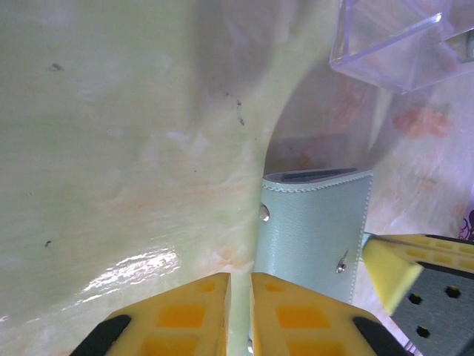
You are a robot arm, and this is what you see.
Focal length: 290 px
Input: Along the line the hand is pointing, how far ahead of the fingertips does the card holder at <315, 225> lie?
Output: Measured along the approach axis, the fingertips are short of the card holder at <315, 225> by 3.8 centimetres.
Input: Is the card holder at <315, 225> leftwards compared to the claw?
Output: No
